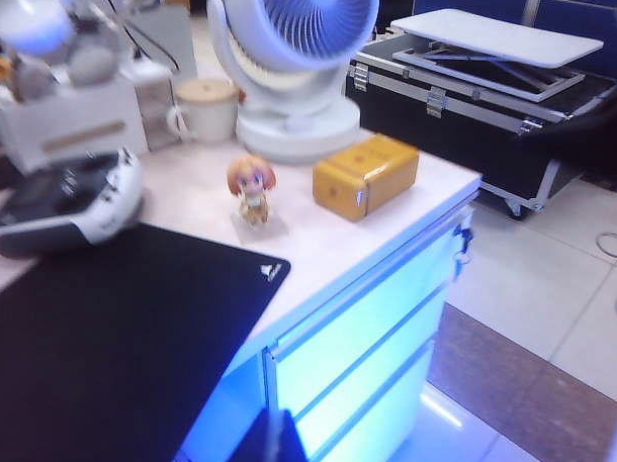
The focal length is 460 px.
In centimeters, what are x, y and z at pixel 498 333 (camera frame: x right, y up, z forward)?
(57.9, -31.2, 139.2)

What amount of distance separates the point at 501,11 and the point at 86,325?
2.282 metres

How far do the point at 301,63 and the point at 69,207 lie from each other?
34.5cm

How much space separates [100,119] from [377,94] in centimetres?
161.7

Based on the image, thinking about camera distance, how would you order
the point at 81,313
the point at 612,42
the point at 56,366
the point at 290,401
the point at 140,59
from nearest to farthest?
the point at 56,366
the point at 81,313
the point at 290,401
the point at 140,59
the point at 612,42

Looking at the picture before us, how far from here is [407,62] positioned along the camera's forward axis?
193.3cm

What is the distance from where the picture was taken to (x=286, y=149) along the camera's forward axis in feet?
2.311

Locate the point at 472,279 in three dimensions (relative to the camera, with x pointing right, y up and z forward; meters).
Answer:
(0.570, -0.168, 1.580)

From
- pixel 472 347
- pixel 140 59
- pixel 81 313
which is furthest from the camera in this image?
pixel 472 347

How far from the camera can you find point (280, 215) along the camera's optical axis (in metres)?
0.611

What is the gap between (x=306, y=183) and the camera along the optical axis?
0.678 meters

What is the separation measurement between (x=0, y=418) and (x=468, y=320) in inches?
51.27

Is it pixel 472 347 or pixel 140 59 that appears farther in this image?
pixel 472 347

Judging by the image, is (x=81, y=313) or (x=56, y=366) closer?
(x=56, y=366)

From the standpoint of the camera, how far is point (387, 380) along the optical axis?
2.699 ft

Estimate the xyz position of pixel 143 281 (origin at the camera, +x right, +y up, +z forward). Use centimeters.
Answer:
(-17.9, -5.5, 50.2)

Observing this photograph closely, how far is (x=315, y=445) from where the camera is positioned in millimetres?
704

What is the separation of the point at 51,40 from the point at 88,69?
21.6cm

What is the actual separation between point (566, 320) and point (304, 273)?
1.244 meters

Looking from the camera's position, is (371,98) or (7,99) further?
(371,98)

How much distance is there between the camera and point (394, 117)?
2.075m

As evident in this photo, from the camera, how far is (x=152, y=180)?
0.685m

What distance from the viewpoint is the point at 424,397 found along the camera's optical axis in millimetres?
1217
